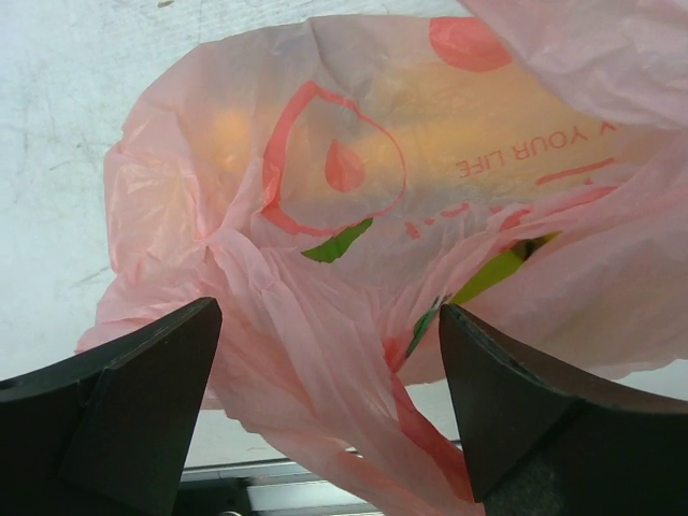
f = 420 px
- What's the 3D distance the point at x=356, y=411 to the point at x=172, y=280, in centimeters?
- About 9.8 cm.
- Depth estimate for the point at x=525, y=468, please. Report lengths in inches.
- About 3.2 in.
